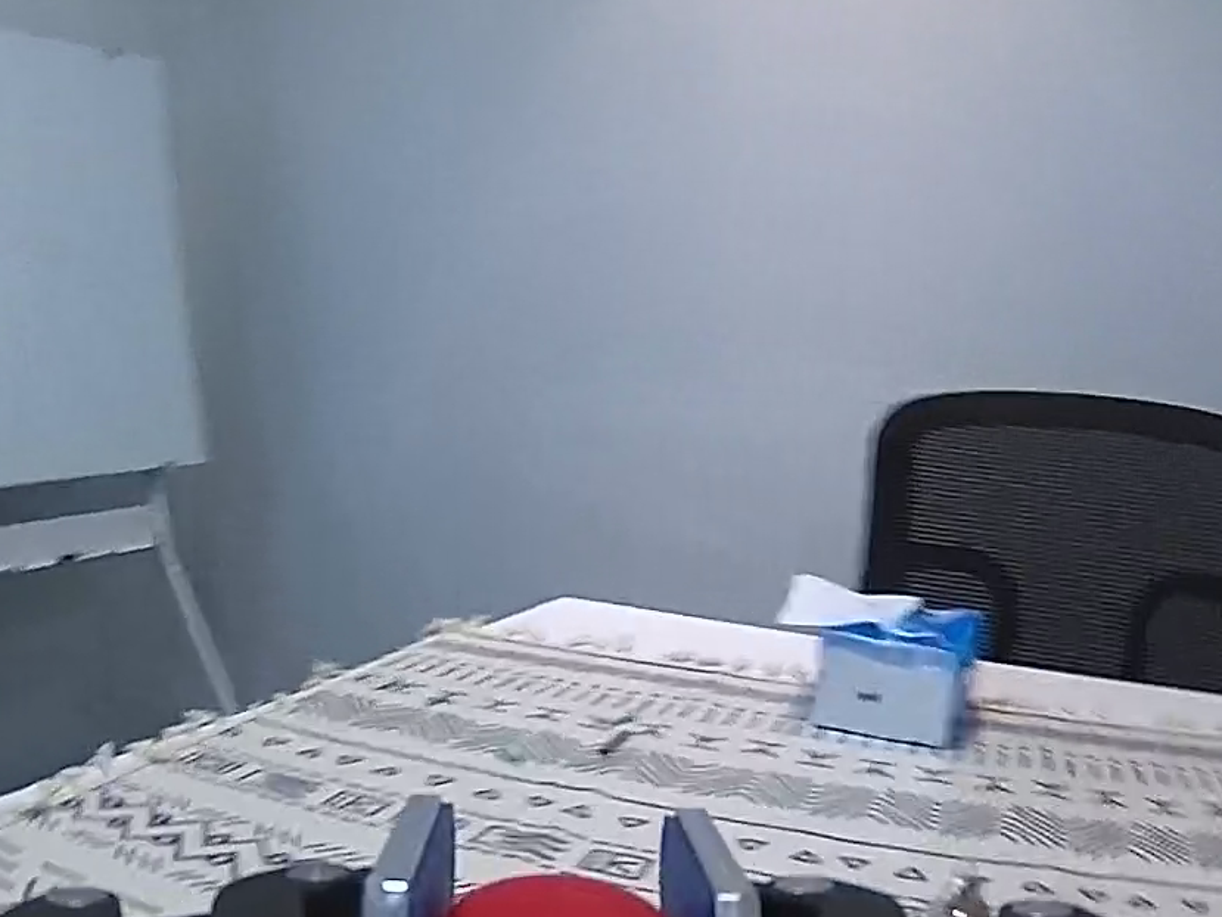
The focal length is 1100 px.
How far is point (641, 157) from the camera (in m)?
1.86
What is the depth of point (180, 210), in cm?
234.4
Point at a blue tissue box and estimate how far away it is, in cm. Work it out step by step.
Position in the image: (889, 681)
Endpoints: (888, 739), (902, 618)
Span in pixels = sqrt((902 - 888)^2 + (739 - 618)^2) = 122 px
Physical span ≈ 8.7 cm
Distance = focal length * physical span / span in pixels = 1100 * 8.7 / 122 = 78.4 cm
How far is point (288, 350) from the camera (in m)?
2.25
